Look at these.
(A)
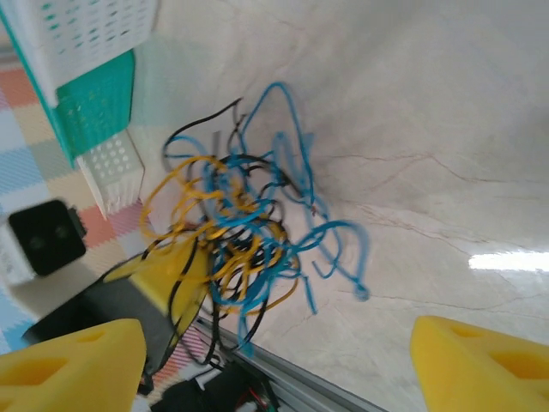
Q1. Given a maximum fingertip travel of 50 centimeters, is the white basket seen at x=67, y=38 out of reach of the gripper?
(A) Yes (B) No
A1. B

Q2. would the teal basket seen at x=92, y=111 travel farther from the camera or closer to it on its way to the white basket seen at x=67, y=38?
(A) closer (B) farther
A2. A

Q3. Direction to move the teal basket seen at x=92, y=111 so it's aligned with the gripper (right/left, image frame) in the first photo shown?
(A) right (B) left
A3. A

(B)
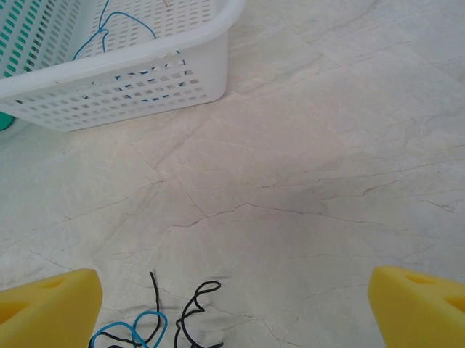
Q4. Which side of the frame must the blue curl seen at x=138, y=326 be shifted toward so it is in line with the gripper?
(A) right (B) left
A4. A

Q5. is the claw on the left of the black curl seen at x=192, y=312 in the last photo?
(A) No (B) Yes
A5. A

